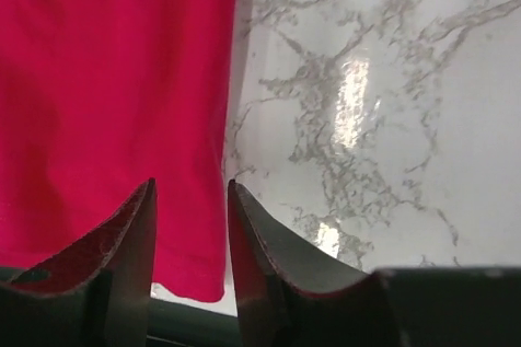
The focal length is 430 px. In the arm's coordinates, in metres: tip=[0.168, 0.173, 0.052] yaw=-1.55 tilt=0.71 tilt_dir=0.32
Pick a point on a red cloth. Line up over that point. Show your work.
Red cloth: at (42, 11)
Spot straight below the gripper: (208, 170)
Gap right in the image: about -0.074 m
Gap up in the image: about 0.067 m
Image right, in the arm's axes = (cos(yaw), sin(yaw)) = (cos(-1.55), sin(-1.55)) = (0.021, -1.000)
Image up, in the arm's axes = (-sin(yaw), cos(yaw)) = (1.000, 0.021)
Move = gap right * image right + gap up * image up = -0.074 * (0.021, -1.000) + 0.067 * (1.000, 0.021) = (0.065, 0.075) m
Goal = tip + move = (0.168, 0.173) + (0.065, 0.075) = (0.233, 0.248) m
Length of the move = sqrt(0.065^2 + 0.075^2) = 0.099 m
Already lined up (within 0.02 m)? 0.099 >= 0.02, so no
